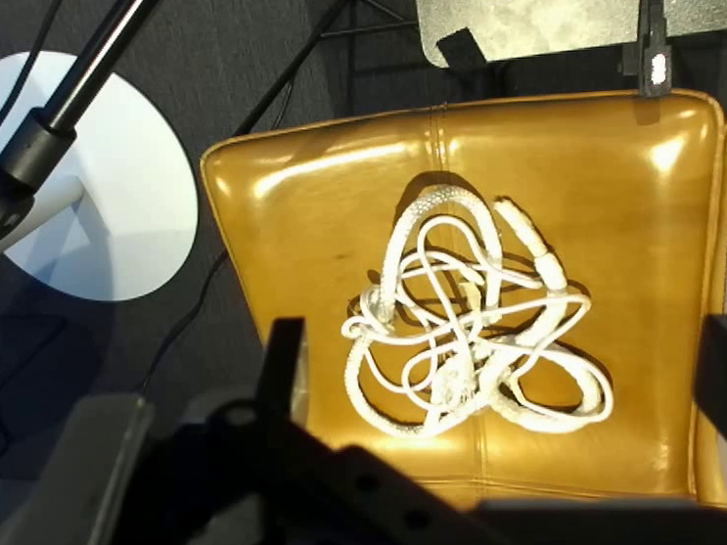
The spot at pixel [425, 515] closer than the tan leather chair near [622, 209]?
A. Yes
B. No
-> A
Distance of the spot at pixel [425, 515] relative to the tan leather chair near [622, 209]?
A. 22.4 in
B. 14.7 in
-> A
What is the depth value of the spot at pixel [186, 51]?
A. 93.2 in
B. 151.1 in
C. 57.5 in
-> C
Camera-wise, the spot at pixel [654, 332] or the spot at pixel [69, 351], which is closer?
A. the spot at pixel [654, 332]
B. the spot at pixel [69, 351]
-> A
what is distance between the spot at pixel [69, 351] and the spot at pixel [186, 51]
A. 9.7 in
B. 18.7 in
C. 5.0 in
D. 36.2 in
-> D
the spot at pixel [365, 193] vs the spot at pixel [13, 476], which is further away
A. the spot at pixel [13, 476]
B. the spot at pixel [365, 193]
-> A
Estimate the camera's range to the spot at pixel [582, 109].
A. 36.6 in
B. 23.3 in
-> B
